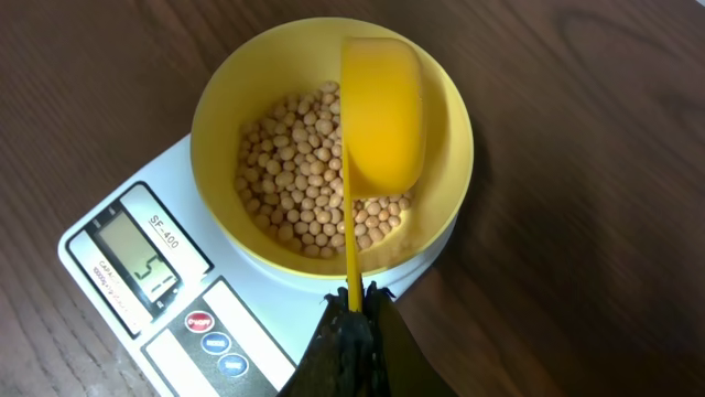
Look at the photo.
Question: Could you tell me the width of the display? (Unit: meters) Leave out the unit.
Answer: 0.018

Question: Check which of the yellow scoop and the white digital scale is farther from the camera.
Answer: white digital scale

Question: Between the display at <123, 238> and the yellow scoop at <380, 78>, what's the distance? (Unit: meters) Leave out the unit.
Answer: 0.166

